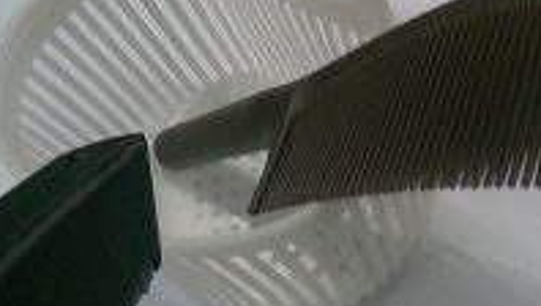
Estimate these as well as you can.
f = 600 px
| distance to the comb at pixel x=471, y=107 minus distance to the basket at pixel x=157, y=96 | -6.1 inches |
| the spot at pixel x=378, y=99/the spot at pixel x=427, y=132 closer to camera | The spot at pixel x=427, y=132 |
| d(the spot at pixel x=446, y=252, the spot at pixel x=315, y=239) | 3.3 inches |
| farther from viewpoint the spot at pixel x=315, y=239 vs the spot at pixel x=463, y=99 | The spot at pixel x=315, y=239 |
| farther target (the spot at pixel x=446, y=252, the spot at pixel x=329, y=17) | The spot at pixel x=446, y=252 |
